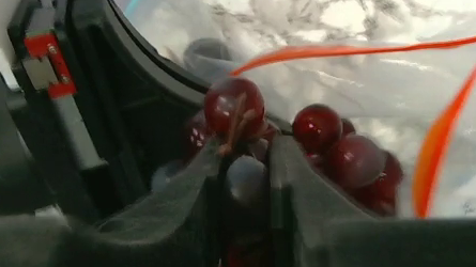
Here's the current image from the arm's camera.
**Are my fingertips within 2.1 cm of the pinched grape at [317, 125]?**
nope

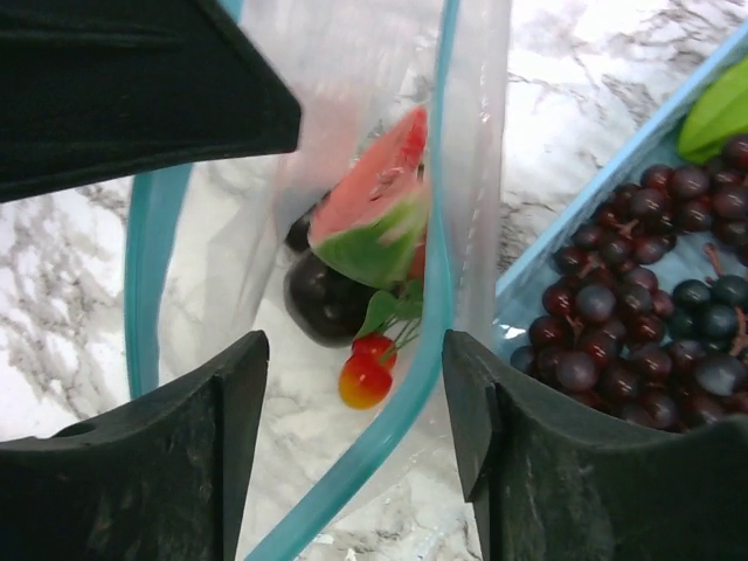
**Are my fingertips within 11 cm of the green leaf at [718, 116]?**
nope

